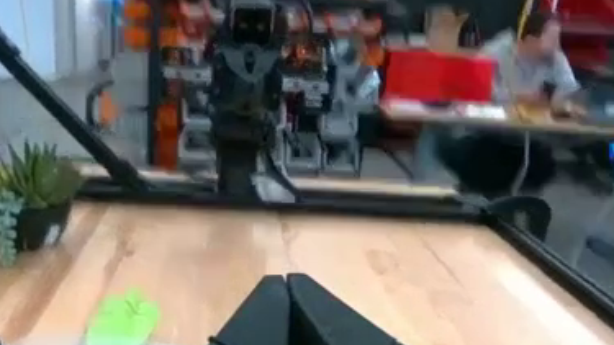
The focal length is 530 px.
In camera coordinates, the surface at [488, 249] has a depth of 2.3ft.
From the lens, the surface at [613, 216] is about 11.4ft away.
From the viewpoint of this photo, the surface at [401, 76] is 7.7ft away.
